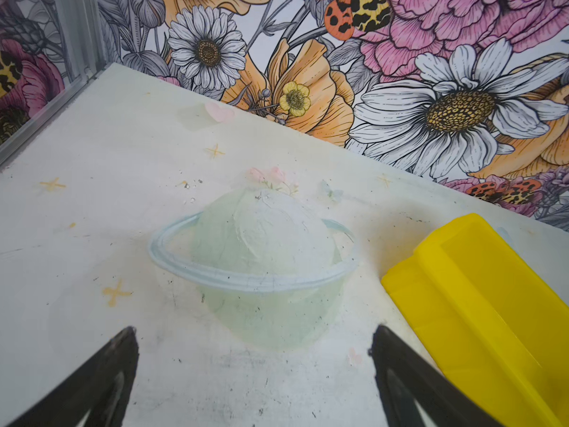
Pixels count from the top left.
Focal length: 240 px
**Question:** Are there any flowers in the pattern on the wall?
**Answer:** Yes, there are.

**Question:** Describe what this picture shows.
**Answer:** A yellow plastic container sits on a worn white surface painted with a pale green ringed planet, in front of a backdrop of colourful flowers, with two dark gripper fingers at the bottom.

**Question:** Can you tell me whether point x=78, y=177 or point x=486, y=204 is closer to the camera?
**Answer:** point x=78, y=177

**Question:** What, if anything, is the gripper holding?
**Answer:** Nothing; it is empty.

**Question:** I need to know if the bin at x=499, y=314 is closer than 100cm to the camera. True or false?
**Answer:** true

